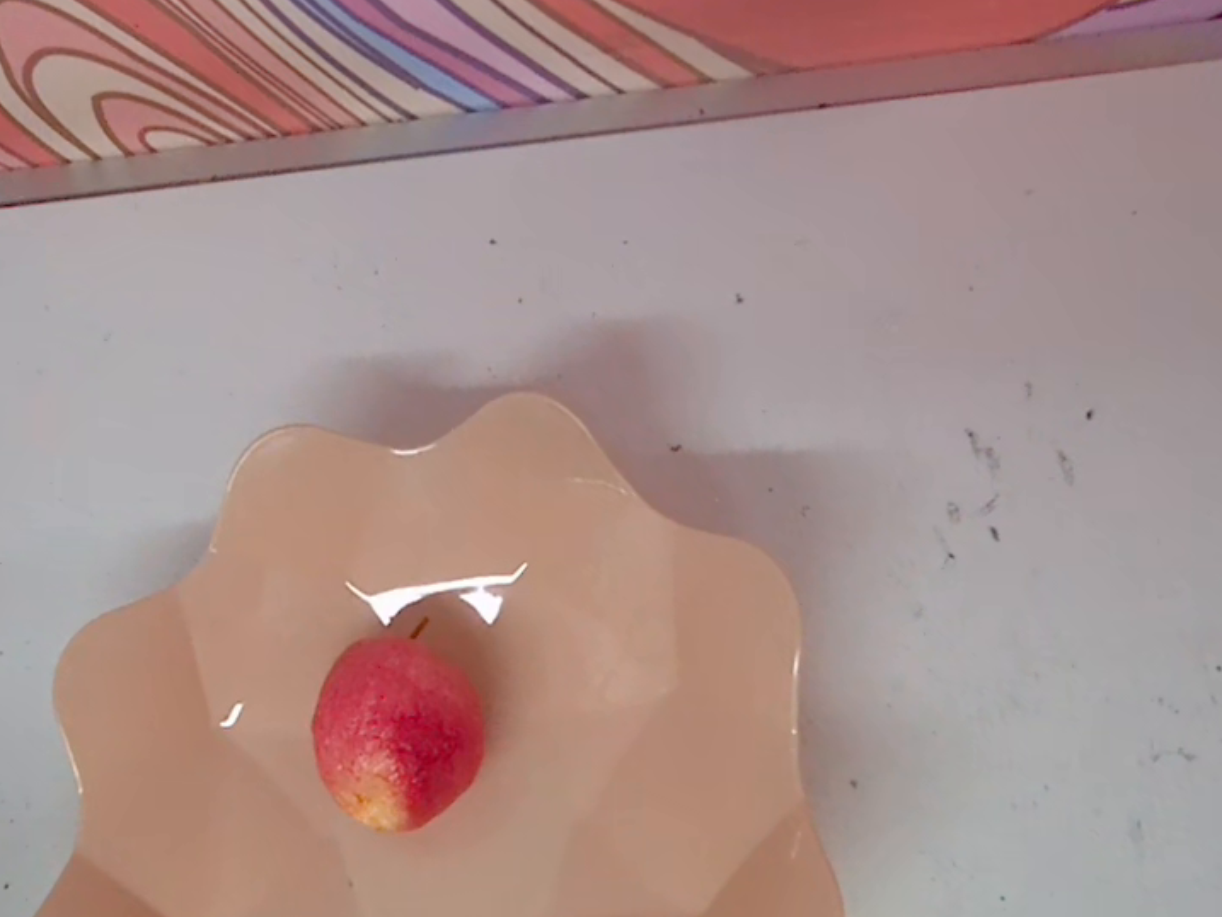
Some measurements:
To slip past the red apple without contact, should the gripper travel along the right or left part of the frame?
Right

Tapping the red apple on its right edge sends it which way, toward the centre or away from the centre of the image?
Away from the centre

